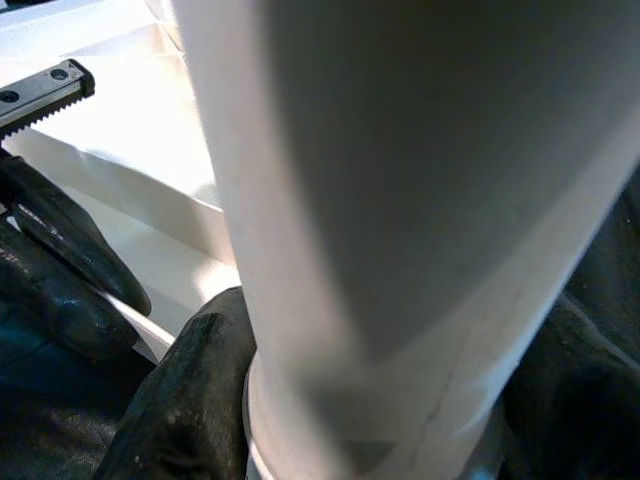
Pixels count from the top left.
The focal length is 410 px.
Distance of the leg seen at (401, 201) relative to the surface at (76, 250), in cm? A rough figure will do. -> Around 10 centimeters.
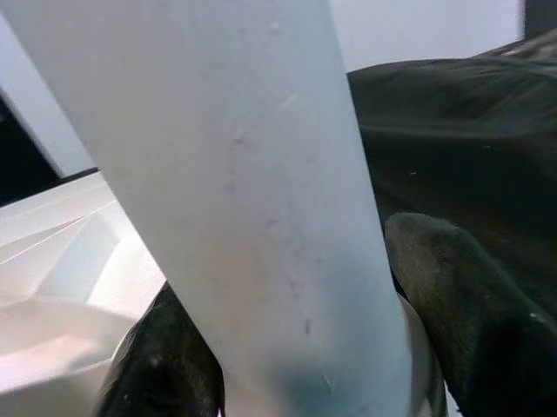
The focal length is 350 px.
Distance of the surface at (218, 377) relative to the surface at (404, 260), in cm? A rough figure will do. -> Around 5 centimeters.
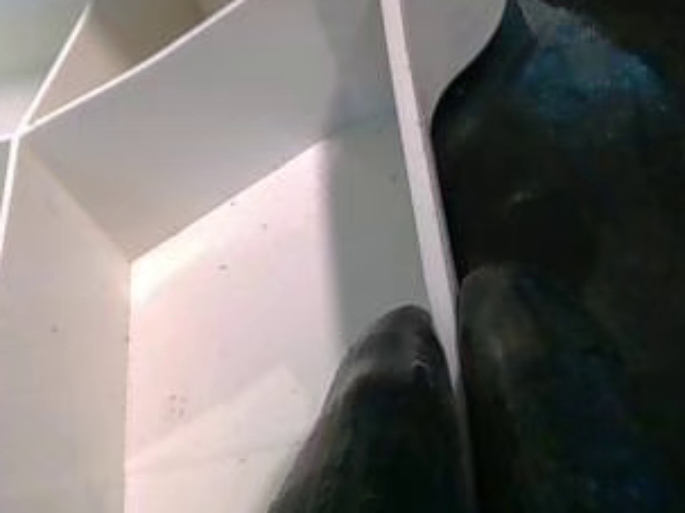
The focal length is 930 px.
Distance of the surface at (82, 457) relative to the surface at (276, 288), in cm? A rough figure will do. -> Around 4 centimeters.
